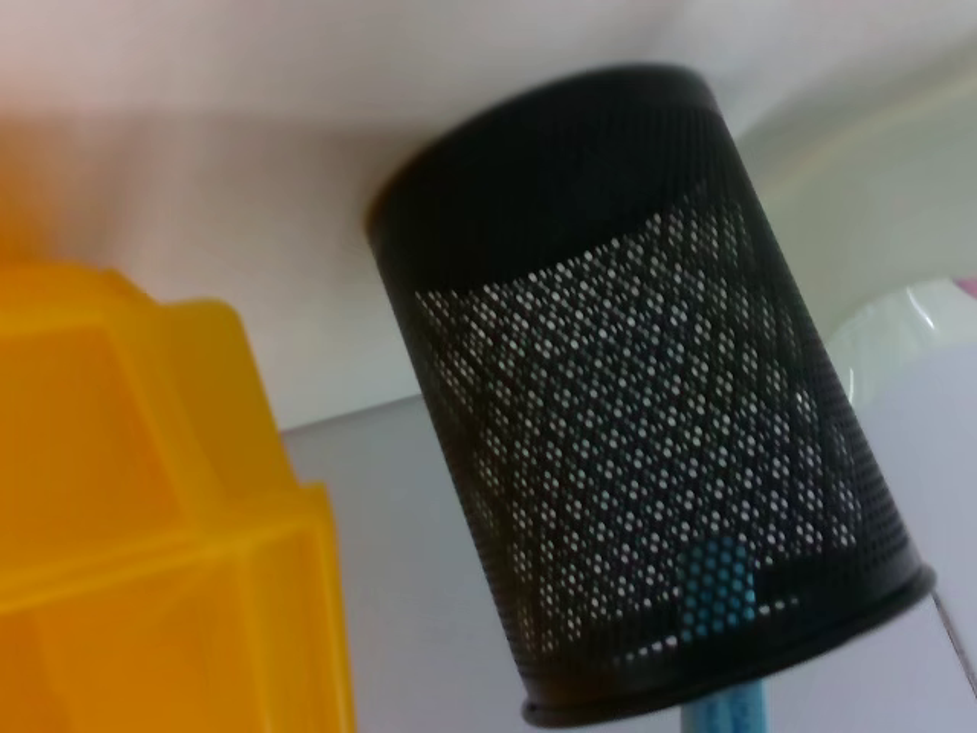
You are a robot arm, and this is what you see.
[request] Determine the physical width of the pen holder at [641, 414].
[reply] around 75 millimetres
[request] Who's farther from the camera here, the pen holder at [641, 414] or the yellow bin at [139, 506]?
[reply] the pen holder
